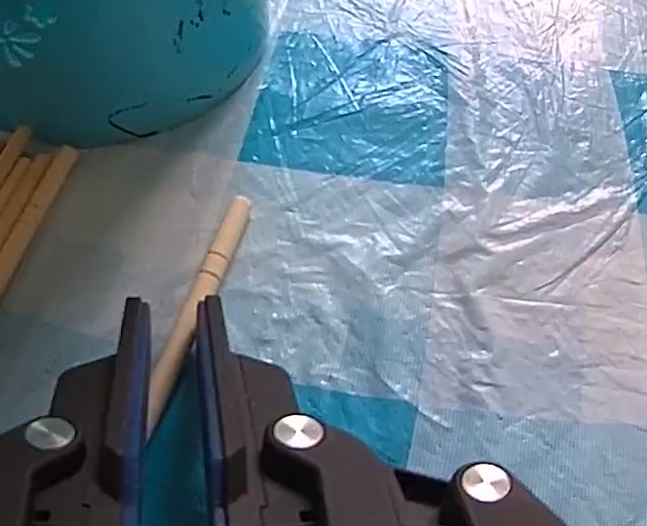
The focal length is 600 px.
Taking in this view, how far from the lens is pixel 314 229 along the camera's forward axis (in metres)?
0.15

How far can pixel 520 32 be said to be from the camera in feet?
0.60

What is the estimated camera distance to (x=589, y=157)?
156mm

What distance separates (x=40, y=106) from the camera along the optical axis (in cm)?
14.4

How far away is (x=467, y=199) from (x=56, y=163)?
11.1cm

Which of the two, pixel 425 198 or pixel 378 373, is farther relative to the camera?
pixel 425 198

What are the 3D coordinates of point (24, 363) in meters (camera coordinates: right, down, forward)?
(-0.067, 0.025, 0.126)

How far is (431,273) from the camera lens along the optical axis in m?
0.14

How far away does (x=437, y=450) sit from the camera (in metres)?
0.12

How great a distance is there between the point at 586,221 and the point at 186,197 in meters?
0.10

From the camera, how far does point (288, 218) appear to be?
14.8 cm

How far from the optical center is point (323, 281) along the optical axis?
139 mm

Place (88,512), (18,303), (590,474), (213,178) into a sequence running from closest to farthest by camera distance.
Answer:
(88,512), (590,474), (18,303), (213,178)

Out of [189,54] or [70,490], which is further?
[189,54]

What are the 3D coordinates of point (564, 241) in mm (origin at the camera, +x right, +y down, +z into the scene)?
(61, -4, 143)

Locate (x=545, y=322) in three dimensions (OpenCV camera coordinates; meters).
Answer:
(0.052, 0.015, 0.132)

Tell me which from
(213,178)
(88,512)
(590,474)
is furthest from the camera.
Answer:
(213,178)

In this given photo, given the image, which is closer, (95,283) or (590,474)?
(590,474)

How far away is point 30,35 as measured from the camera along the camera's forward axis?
0.12 m

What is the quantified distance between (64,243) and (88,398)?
65 millimetres

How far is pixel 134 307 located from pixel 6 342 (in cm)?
4.0

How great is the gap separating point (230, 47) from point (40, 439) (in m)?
0.12

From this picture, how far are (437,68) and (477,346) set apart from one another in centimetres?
8.8
